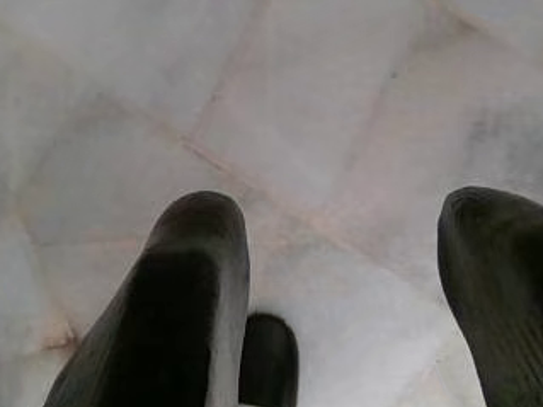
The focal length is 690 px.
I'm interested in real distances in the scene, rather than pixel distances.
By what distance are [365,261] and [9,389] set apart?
0.360 m

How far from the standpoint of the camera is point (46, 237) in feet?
2.210

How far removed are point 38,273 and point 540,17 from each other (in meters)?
0.555

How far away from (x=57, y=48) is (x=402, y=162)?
36.2cm

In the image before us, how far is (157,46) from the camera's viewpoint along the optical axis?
0.684 meters

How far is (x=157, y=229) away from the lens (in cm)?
8.7

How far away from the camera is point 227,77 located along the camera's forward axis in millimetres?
681

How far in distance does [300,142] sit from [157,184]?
0.478ft

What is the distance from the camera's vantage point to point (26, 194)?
26.63 inches

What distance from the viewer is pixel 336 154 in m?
0.675

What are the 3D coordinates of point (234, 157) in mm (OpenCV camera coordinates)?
(-36, -45, 677)

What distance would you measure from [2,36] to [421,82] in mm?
422

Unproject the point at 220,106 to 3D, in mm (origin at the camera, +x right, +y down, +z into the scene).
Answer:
(-50, -96, 680)

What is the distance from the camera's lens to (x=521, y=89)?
675mm

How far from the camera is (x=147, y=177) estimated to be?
2.219 feet

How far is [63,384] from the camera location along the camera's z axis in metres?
0.071

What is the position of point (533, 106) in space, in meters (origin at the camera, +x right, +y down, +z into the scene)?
(0.258, -0.095, 0.674)

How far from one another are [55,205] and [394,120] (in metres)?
0.342
